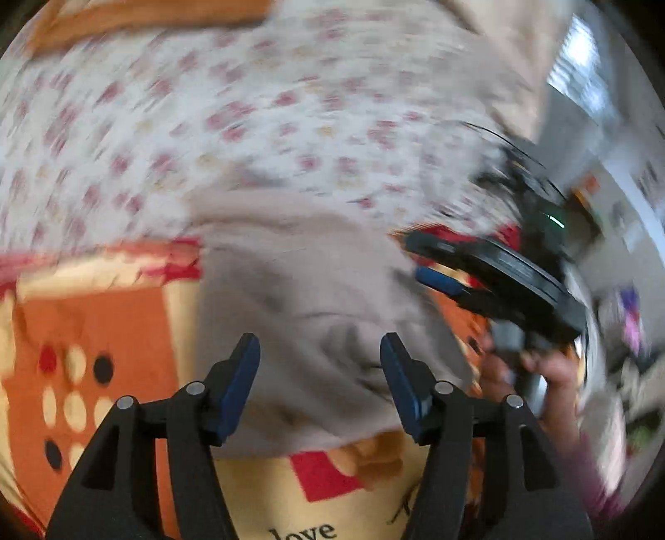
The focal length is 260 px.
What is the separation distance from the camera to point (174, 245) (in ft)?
1.03

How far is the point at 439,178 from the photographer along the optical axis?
47.8 centimetres

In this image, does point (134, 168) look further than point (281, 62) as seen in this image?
No

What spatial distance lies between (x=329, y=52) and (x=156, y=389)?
1.614 feet

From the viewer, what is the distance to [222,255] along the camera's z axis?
0.29m

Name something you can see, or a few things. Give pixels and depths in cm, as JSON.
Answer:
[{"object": "white floral bedsheet", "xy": [233, 116], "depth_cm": 29.0}]

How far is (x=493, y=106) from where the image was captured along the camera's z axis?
0.46 metres

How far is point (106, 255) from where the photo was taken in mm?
262

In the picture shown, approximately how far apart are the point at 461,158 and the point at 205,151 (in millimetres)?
532

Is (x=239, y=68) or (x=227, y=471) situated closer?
(x=227, y=471)

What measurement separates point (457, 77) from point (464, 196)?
29.7 cm

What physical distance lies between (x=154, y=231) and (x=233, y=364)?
284 mm

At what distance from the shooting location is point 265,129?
316mm

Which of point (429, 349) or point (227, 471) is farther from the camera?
point (429, 349)

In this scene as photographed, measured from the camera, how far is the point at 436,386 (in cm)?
7.8

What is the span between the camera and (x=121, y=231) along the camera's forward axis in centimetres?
26.1

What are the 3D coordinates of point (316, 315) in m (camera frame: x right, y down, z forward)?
(-0.004, 0.047, 0.277)

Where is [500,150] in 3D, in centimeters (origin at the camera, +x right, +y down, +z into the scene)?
(52.6, -35.9, 55.2)
